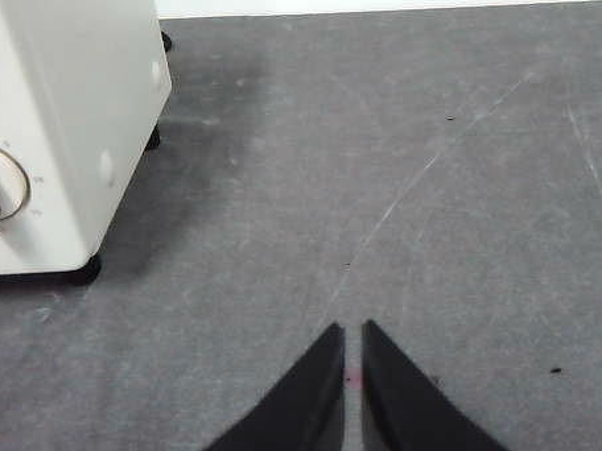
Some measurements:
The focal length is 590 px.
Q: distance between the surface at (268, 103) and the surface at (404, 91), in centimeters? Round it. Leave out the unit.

11

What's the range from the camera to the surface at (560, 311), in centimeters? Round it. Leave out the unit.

28

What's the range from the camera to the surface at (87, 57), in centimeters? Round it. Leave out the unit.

29

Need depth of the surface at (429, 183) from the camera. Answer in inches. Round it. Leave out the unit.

15

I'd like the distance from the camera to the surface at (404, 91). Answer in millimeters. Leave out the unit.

492

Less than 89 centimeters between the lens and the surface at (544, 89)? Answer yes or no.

Yes.

